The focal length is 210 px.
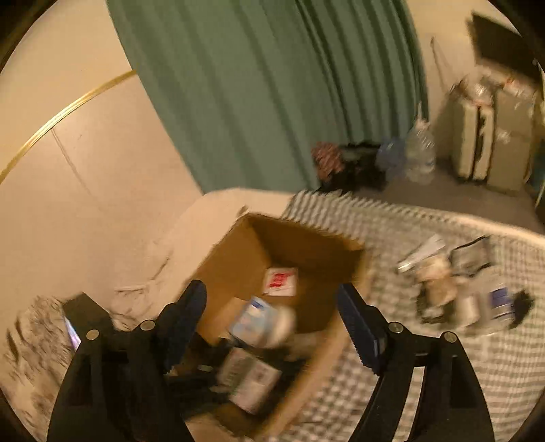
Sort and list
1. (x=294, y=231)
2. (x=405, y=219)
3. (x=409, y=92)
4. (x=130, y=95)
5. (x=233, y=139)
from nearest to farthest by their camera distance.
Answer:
(x=294, y=231) < (x=405, y=219) < (x=130, y=95) < (x=233, y=139) < (x=409, y=92)

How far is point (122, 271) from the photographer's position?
0.53 metres

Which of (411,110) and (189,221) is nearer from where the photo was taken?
(189,221)

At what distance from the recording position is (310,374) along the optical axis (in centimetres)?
17.7

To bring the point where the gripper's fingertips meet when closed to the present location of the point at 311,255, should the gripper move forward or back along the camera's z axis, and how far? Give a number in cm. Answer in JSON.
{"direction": "forward", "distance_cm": 21.0}

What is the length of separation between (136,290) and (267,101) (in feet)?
3.51

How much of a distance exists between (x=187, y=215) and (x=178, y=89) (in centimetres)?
49.5

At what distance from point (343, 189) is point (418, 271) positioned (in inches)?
51.80

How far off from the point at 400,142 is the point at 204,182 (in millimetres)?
1451

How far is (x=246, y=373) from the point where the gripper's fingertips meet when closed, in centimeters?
18.7

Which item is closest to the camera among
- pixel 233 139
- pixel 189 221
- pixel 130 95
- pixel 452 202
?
pixel 130 95

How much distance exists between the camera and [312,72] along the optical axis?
4.428 ft

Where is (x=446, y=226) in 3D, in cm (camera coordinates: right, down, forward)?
(35.1, -0.3, 31.9)

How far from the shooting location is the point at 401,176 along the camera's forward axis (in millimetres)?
1284

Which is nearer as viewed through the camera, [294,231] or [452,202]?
[294,231]

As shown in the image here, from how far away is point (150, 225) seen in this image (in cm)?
60.1

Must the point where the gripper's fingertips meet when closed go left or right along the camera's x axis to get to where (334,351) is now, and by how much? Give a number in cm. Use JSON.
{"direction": "right", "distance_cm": 7.6}

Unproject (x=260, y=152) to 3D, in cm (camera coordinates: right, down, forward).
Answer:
(-6.4, -39.5, 104.6)

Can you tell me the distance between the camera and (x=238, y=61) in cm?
77.6

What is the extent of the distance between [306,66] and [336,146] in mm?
726

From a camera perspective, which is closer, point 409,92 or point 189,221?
point 189,221

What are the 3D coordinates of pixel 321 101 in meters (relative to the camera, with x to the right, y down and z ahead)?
(0.418, -1.089, 1.533)

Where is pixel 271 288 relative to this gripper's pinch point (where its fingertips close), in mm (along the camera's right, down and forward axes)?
(-3, 85, 279)

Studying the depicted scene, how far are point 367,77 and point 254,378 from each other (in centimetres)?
202.3

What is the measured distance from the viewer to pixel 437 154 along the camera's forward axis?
53.04 inches

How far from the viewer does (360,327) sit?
0.08 metres

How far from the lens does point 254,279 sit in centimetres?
41.4
